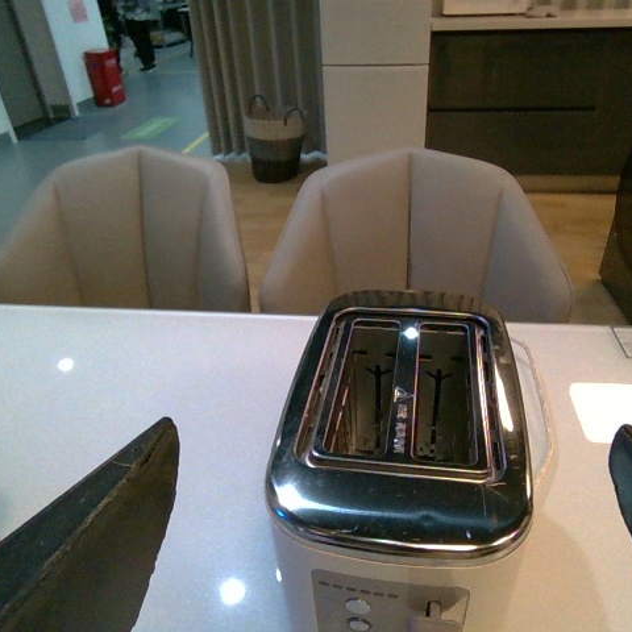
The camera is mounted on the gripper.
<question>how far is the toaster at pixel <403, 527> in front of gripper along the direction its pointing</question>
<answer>10.2 cm</answer>
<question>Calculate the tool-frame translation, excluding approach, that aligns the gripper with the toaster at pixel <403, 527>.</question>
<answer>1.9 cm right / 15.3 cm down</answer>
